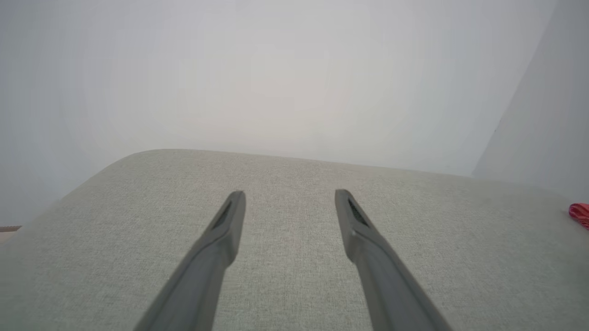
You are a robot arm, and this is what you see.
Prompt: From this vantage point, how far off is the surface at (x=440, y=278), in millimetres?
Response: 249 millimetres

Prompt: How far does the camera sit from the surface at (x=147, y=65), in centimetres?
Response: 57.3 centimetres

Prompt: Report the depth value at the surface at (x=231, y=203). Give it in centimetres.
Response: 9.3 centimetres

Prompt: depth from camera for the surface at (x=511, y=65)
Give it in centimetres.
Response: 60.8 centimetres

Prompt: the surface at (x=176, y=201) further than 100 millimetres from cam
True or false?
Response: True

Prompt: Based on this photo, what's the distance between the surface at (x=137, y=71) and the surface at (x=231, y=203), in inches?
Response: 26.2 inches

